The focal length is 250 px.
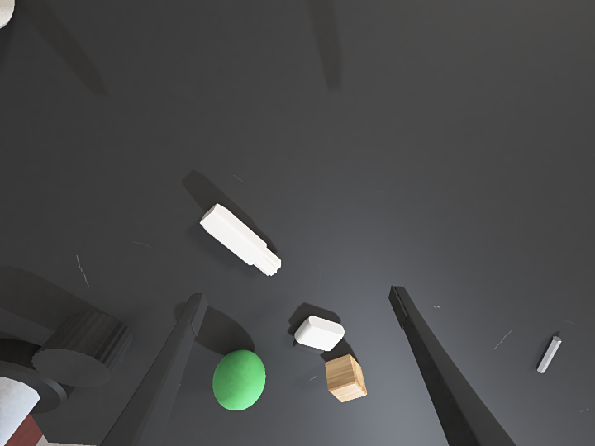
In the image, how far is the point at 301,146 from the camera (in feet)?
0.43

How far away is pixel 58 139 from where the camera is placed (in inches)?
4.96

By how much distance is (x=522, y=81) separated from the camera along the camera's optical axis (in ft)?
0.38

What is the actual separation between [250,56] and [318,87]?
0.03 metres

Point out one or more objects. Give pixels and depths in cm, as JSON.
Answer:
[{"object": "ball", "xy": [239, 380], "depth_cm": 18.8}, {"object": "plug", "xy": [240, 239], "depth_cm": 14.4}, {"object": "block", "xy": [345, 378], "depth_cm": 21.3}]

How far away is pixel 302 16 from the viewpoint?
0.337 ft

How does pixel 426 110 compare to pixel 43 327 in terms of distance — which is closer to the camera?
pixel 426 110

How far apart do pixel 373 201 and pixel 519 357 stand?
0.24 metres

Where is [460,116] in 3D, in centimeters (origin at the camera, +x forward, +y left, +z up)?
(12.4, -8.2, 5.3)

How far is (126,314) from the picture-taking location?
19.4 cm

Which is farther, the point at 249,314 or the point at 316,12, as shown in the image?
the point at 249,314

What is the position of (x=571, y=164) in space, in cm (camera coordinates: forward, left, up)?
(13.9, -15.4, 3.3)

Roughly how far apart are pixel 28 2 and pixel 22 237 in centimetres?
13.0

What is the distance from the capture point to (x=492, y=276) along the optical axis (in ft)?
0.60

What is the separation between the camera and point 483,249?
0.554ft

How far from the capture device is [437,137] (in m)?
0.13

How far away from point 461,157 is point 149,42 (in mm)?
161

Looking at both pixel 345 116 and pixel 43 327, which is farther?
pixel 43 327
